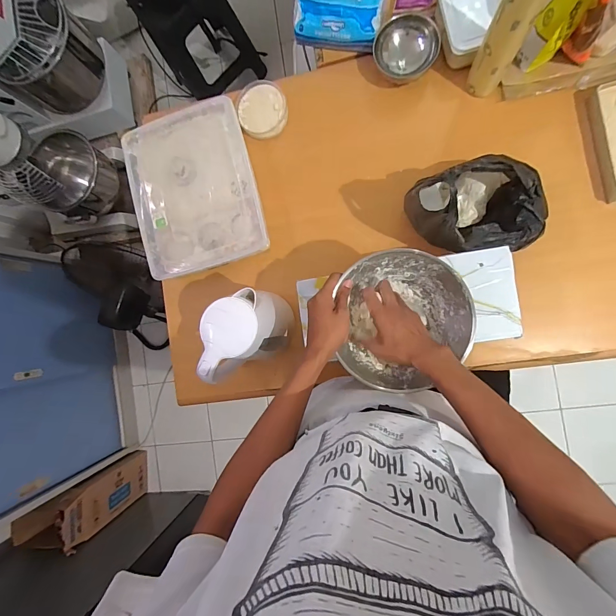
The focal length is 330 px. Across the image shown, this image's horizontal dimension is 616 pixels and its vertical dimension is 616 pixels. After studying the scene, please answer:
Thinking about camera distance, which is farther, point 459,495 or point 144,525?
point 144,525

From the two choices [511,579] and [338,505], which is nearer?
[511,579]

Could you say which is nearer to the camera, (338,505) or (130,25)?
(338,505)

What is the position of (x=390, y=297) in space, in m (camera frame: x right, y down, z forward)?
(0.131, -0.017, 0.530)

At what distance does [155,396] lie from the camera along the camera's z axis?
1.626 m

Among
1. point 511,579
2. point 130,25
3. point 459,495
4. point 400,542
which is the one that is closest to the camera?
point 511,579

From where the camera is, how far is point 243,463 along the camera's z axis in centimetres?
40.8

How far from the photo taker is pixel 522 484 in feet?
1.135

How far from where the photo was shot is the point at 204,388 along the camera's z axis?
2.703ft

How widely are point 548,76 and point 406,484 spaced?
0.842 meters

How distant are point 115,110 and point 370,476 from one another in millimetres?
1618

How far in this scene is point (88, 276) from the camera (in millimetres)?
1378

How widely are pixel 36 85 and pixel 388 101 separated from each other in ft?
4.102

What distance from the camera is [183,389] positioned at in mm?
807

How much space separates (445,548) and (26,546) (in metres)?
1.648

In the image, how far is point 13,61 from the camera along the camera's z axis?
1.069 metres

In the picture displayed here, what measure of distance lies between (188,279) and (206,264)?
69 mm

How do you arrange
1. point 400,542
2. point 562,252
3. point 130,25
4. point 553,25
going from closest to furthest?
1. point 400,542
2. point 553,25
3. point 562,252
4. point 130,25

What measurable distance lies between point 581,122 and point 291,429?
80.7 cm

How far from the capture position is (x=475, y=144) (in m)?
0.734

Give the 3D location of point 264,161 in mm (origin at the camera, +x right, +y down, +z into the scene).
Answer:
(-100, -337, 767)

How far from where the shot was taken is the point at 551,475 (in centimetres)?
33.7

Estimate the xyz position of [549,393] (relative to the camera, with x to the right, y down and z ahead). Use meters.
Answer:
(0.968, 0.341, 1.336)
